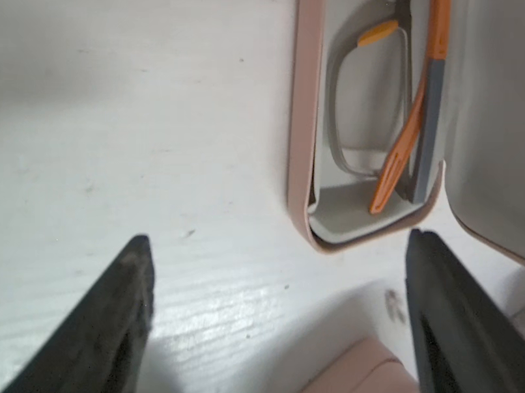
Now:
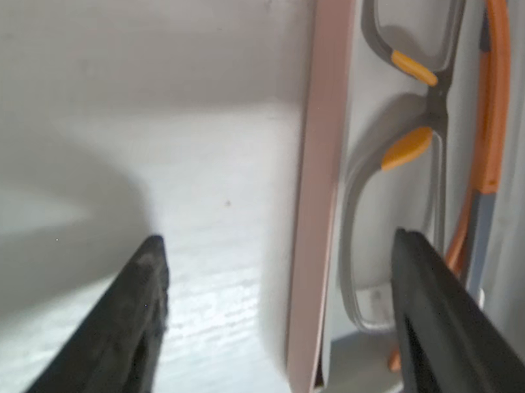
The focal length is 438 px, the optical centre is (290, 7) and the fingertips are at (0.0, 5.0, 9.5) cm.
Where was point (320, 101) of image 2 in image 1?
out of view
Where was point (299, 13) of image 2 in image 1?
out of view
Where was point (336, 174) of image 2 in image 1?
[321, 43]
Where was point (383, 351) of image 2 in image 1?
[365, 200]
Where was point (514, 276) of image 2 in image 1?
[468, 149]
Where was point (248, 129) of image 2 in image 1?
[256, 7]
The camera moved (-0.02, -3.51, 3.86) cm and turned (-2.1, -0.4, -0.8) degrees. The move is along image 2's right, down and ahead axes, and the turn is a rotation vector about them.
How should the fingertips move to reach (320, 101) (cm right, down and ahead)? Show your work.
In image 1: out of view, so can't triangulate
Depth by eye ≈ 11.3 cm
Right of the camera = (x - centre x) * depth / focal length = (320 - 290) * 11.3 / 438 = 0.8 cm
Down from the camera = (y - centre y) * depth / focal length = (101 - 7) * 11.3 / 438 = 2.4 cm
From the fingertips = (right, down, depth) - fingertips = (0.8, 2.4, 11.3) - (0.0, 5.0, 9.5) = (0.8, -2.6, 1.8) cm
Is that point where the fingertips would close? no
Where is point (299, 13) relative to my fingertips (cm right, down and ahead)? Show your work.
In image 1: out of view, so can't triangulate
Depth by eye ≈ 11.5 cm
Right of the camera = (x - centre x) * depth / focal length = (299 - 290) * 11.5 / 438 = 0.2 cm
Down from the camera = (y - centre y) * depth / focal length = (13 - 7) * 11.5 / 438 = 0.2 cm
From the fingertips = (right, down, depth) - fingertips = (0.2, 0.2, 11.5) - (0.0, 5.0, 9.5) = (0.2, -4.8, 2.0) cm
Is that point where the fingertips would close? no
